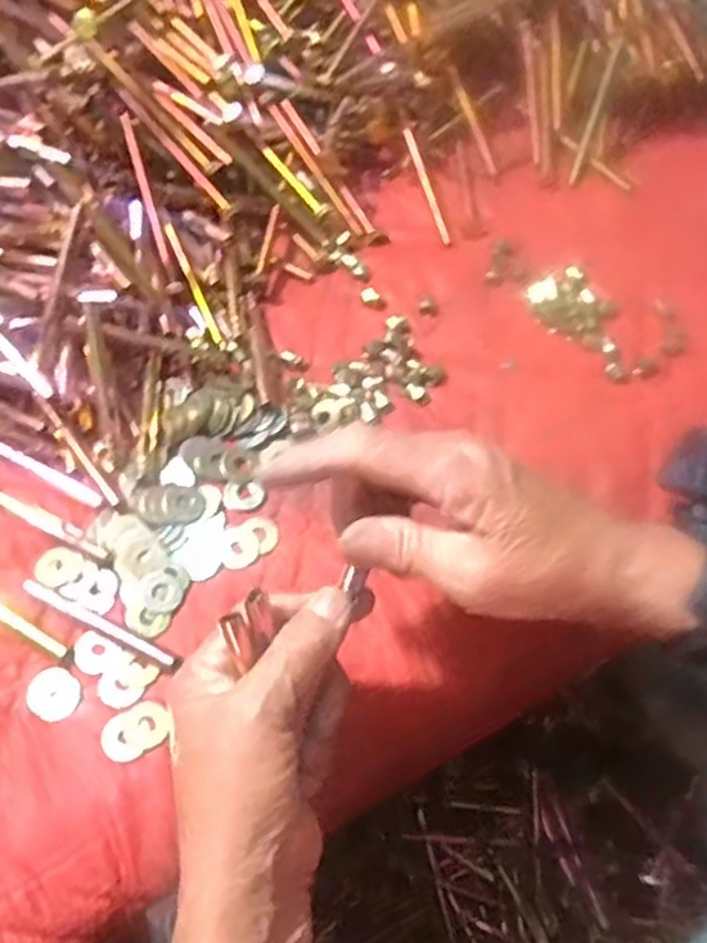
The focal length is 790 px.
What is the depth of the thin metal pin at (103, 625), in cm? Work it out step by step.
Endpoints: (23, 583), (177, 667)
Actual span ≈ 8.8 cm
Span in pixels = √((177 - 23)² + (667 - 583)²) = 175 px
Depth = focal length × actual span / span in pixels = 790 × 8.8 / 175 = 39.7 cm
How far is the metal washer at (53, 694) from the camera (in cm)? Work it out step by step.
Endpoints: (25, 694), (82, 694)
Actual span ≈ 2.8 cm
Span in pixels = 82 - 25 = 57 px
Depth = focal length × actual span / span in pixels = 790 × 2.8 / 57 = 38.8 cm
